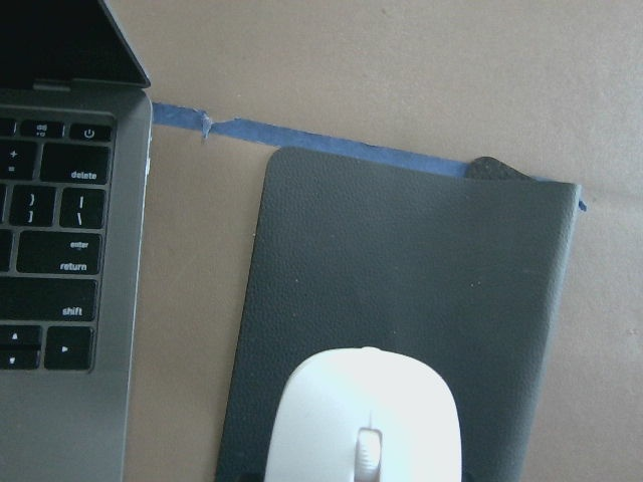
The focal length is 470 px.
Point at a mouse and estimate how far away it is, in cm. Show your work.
Position in the image: (367, 414)
Edges: (276, 414), (456, 414)
Apparent size = 456 − 276 = 180 px
Actual size ≈ 5.3 cm
Distance = focal length × actual size / apparent size = 470 × 5.3 / 180 = 13.8 cm
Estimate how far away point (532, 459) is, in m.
0.22
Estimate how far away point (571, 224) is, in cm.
21.8
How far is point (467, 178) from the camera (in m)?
0.23
